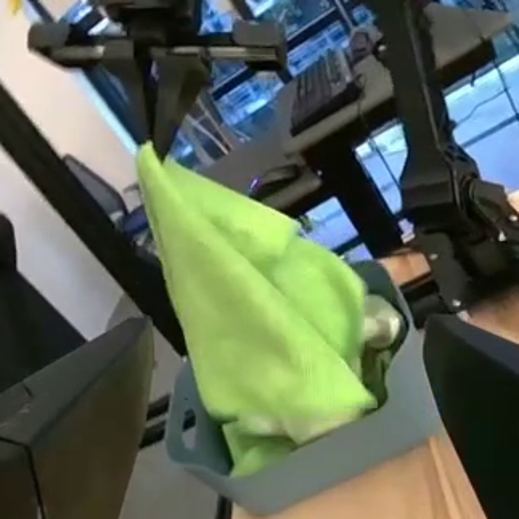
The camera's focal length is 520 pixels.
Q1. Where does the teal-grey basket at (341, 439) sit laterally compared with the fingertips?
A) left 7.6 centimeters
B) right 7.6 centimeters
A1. B

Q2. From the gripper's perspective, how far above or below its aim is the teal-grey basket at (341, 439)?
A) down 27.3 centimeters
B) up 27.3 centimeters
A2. A

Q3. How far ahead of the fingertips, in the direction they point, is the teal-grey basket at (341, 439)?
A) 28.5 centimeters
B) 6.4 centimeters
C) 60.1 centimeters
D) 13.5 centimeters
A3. A

